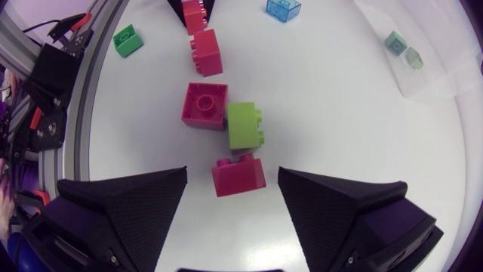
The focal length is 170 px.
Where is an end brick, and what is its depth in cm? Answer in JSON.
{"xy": [238, 175], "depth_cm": 10.5}
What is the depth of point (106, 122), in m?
0.149
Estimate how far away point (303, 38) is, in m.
0.173
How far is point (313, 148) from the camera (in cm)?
13.9
